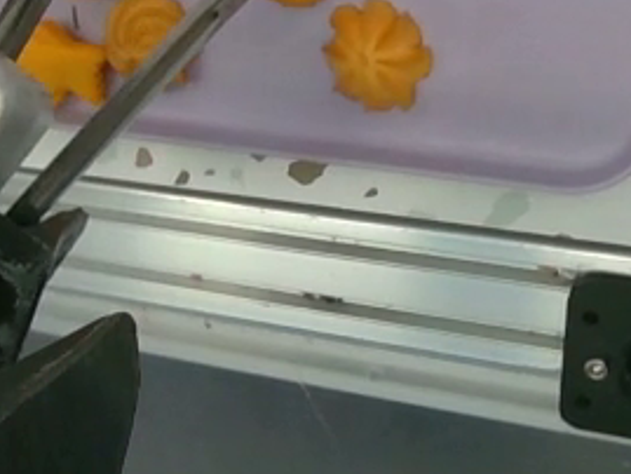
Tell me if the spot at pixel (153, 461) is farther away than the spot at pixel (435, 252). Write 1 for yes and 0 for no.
1
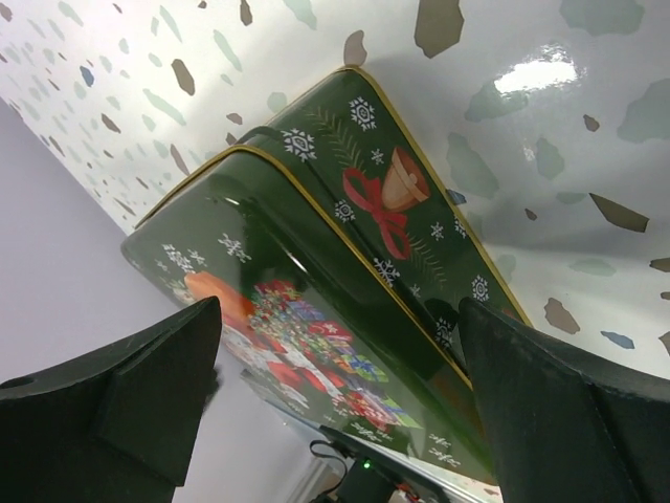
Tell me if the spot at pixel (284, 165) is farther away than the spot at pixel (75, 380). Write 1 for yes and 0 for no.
1
